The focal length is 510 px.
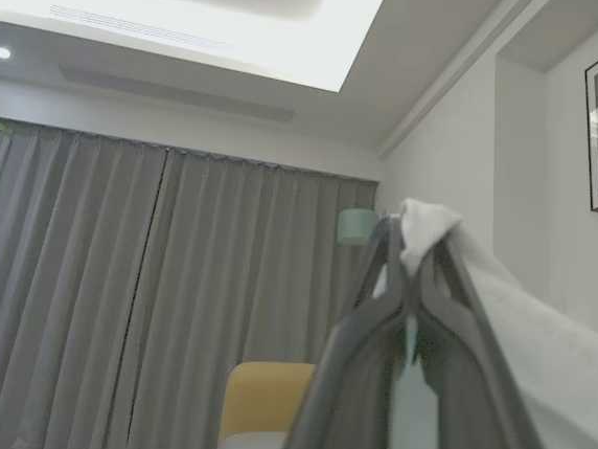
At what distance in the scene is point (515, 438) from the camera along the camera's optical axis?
0.189 ft

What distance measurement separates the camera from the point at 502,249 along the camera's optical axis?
1992 millimetres

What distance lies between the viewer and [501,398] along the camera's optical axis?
0.205ft

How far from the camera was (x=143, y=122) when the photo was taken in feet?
12.582

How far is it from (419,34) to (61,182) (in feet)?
8.380

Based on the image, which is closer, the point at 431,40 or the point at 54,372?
the point at 431,40

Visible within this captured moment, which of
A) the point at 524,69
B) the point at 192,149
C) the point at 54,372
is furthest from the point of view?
the point at 192,149

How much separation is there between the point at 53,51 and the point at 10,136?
0.722m

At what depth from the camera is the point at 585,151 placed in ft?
6.112

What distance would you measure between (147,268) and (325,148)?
150.8 centimetres

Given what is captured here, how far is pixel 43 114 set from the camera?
12.285ft

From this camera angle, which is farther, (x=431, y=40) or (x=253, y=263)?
(x=253, y=263)

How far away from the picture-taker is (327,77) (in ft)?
10.482

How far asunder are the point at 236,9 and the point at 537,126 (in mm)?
1756

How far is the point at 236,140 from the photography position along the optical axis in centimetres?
390.5

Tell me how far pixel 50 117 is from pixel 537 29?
10.425 feet

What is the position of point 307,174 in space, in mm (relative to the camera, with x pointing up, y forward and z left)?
(391, 4000, -75)

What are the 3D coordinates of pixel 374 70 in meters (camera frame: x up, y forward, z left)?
(0.911, 2.949, -0.440)

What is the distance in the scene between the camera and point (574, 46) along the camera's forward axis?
6.592 ft

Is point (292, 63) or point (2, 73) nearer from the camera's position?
point (292, 63)

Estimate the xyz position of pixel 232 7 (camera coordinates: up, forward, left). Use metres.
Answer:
(1.194, 2.867, 0.361)

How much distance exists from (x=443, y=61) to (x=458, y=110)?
33.8 cm

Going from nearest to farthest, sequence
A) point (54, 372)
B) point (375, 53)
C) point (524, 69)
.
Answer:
point (524, 69) < point (375, 53) < point (54, 372)
